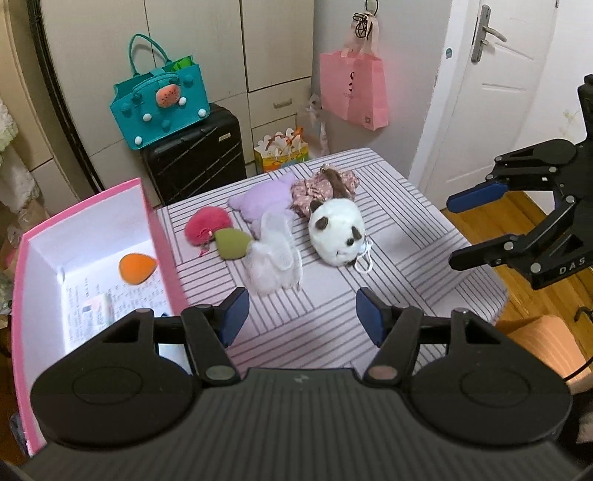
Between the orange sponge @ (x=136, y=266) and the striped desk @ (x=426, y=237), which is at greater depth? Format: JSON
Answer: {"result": "striped desk"}
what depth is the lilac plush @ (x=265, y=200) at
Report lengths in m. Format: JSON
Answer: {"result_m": 0.378}
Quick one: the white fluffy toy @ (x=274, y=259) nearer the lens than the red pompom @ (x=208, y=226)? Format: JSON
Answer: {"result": true}
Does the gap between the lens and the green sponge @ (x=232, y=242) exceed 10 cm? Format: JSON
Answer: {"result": true}
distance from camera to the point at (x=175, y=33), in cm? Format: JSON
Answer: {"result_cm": 70.5}
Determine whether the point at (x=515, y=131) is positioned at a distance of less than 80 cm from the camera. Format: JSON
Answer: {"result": false}
